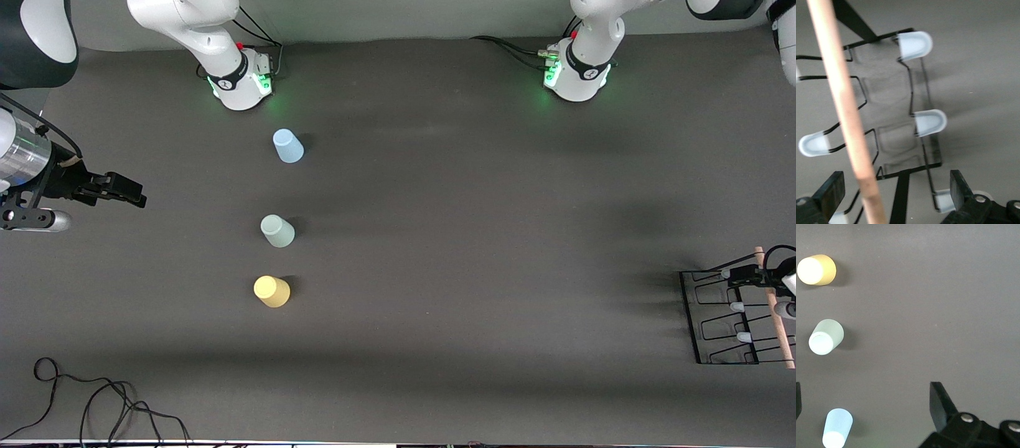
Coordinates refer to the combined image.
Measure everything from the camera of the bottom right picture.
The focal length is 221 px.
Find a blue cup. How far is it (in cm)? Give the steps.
Pixel: (837, 428)
Edges: (824, 425), (849, 432)
Size in the image = √((849 - 824)² + (432 - 425)²) = 26 px
Real size ≈ 6.8 cm
Depth = focal length × real size / size in the image = 221 × 6.8 / 26 = 57.8 cm
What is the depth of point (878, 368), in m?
0.598
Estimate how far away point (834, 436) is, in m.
0.547
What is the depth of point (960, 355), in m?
0.585
